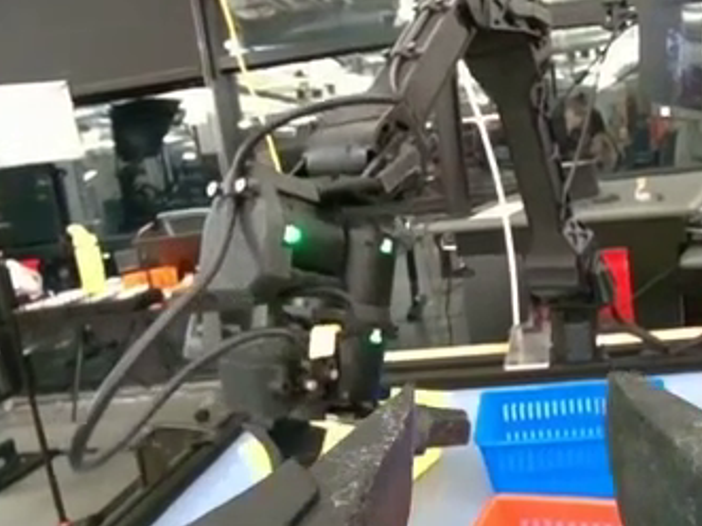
From the surface at (406, 90) to the surface at (312, 219) it is 0.131 m.
The direct distance between the surface at (24, 56) and the surface at (338, 155) works out to 3.602 m.
Relative to the camera, the surface at (588, 370) sits at a depth of 0.718 m.
